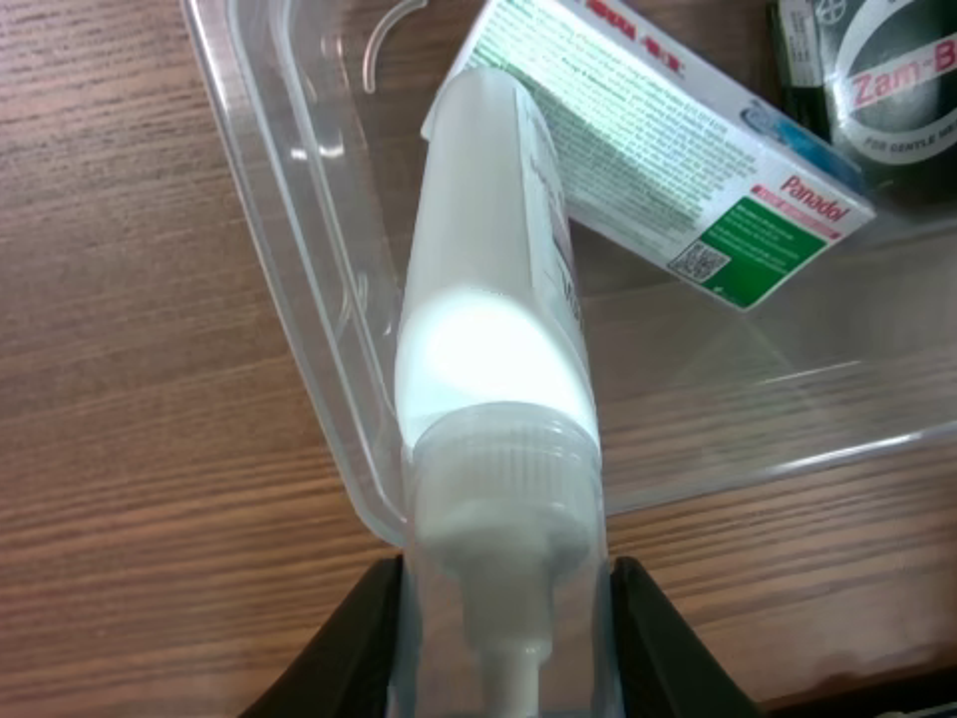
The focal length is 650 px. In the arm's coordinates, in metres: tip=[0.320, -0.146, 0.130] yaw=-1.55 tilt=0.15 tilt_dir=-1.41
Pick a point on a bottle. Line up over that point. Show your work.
Bottle: at (495, 397)
Spot straight below the gripper: (450, 284)
Error right in the picture ~ -0.001 m
Error up in the picture ~ 0.032 m (measured in the arm's xy plane; from this camera angle, the point appears below the landing spot)
Picture right, in the arm's axes = (cos(yaw), sin(yaw)) = (cos(-1.55), sin(-1.55)) = (0.021, -1.000)
Picture up, in the arm's axes = (-sin(yaw), cos(yaw)) = (1.000, 0.021)
Move = error right * picture right + error up * picture up = -0.001 * (0.021, -1.000) + 0.032 * (1.000, 0.021) = (0.032, 0.002) m
Goal = tip + move = (0.320, -0.146) + (0.032, 0.002) = (0.352, -0.144) m
Length of the move = sqrt(0.032**2 + 0.002**2) = 0.032 m
Lined up to begin with (within 0.02 m)? 0.032 >= 0.02, so no
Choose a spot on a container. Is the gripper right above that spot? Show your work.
Container: at (930, 338)
Spot straight below the gripper: (450, 284)
Error right in the picture ~ 0.198 m
Error up in the picture ~ -0.032 m
Picture right, in the arm's axes = (cos(yaw), sin(yaw)) = (cos(-1.55), sin(-1.55)) = (0.021, -1.000)
Picture up, in the arm's axes = (-sin(yaw), cos(yaw)) = (1.000, 0.021)
Move = error right * picture right + error up * picture up = 0.198 * (0.021, -1.000) + (-0.032) * (1.000, 0.021) = (-0.028, -0.199) m
Goal = tip + move = (0.320, -0.146) + (-0.028, -0.199) = (0.292, -0.345) m
Length of the move = sqrt((-0.028)**2 + (-0.199)**2) = 0.201 m
Lined up (within 0.02 m)? 0.201 >= 0.02, so no
